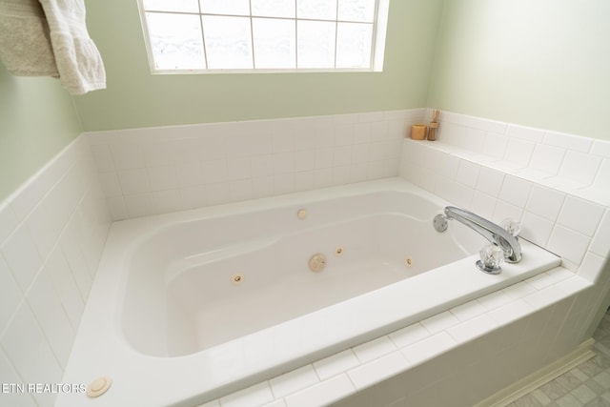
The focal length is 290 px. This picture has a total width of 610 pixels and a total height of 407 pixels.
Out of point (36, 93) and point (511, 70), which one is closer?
point (36, 93)

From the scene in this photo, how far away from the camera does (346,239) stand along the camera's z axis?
1.93m

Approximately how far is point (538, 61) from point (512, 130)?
32 cm

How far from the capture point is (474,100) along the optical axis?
1713 mm

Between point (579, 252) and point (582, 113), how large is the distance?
590 millimetres

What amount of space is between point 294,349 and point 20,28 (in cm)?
101

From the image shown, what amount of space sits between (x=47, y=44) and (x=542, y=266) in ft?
5.76

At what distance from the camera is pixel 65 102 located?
1173mm

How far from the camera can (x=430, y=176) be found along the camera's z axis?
6.16 ft

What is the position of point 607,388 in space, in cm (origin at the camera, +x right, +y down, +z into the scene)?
(132, 81, 128)

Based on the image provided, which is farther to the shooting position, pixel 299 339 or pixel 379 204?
pixel 379 204

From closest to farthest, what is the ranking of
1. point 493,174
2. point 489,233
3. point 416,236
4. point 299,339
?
point 299,339 < point 489,233 < point 493,174 < point 416,236

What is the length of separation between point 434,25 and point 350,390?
2.05 meters

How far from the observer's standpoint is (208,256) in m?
1.62

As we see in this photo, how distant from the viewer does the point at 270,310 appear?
1.61 metres

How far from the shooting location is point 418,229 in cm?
185

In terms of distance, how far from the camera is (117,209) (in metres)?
1.52

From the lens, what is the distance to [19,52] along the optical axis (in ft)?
2.15

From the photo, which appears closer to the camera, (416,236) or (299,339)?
(299,339)

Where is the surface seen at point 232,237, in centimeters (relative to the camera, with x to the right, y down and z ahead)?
(-42, 20, 168)

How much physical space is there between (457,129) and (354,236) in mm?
937

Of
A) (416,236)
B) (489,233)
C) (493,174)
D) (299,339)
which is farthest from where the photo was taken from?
(416,236)

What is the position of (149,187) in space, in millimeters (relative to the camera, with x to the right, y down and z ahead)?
(-813, -85, 1529)
